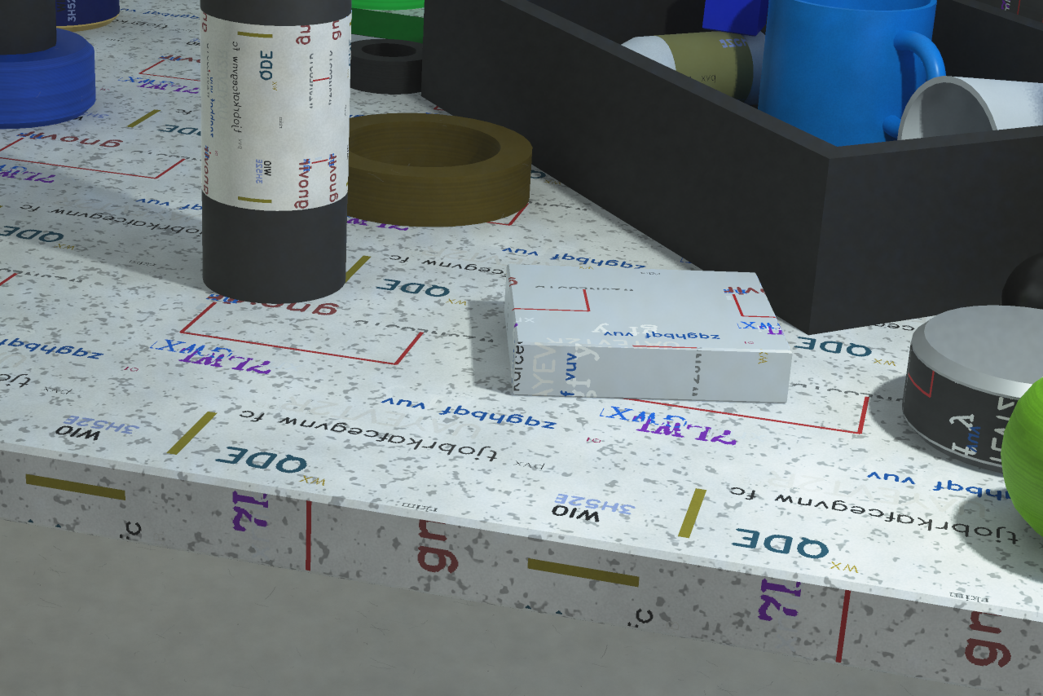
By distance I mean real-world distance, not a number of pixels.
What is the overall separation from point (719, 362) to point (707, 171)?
0.492 ft

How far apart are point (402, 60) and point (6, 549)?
114.7 centimetres

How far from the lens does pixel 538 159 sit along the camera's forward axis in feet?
3.22

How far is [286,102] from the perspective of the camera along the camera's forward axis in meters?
0.76

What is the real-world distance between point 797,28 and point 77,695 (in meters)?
1.10

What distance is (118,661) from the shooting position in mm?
1874

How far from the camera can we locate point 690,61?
1.06 metres

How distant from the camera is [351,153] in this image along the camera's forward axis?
0.91m

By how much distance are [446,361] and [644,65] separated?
21.2cm

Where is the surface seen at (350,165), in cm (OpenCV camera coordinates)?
(-7.8, -8.4, 89.0)

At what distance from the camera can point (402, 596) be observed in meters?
2.02

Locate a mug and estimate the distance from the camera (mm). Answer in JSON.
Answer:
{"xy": [847, 65], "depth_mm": 996}

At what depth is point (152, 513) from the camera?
65.2 centimetres

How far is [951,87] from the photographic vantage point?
90.7 centimetres

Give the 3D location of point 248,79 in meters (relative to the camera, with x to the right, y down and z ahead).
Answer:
(-0.106, -0.105, 0.756)

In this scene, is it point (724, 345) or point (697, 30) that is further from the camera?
point (697, 30)

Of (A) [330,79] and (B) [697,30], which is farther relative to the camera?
(B) [697,30]
